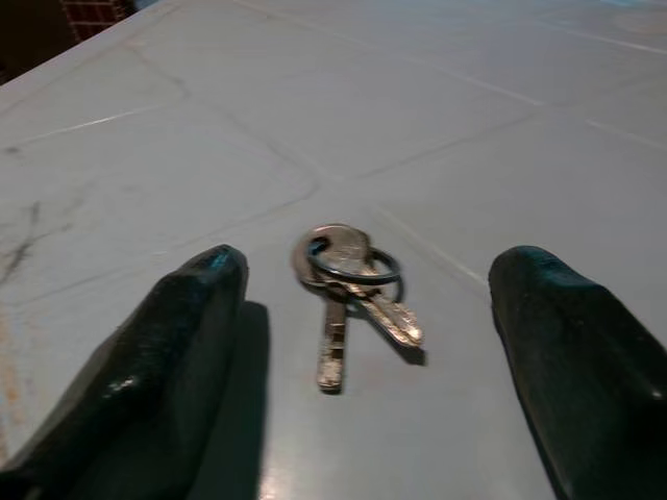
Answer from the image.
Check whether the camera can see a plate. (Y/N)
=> N
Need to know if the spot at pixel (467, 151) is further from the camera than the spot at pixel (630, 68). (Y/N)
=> N
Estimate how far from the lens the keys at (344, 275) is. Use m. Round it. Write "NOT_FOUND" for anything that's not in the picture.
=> 0.11 m
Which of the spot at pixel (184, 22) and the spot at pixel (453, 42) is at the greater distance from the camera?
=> The spot at pixel (184, 22)
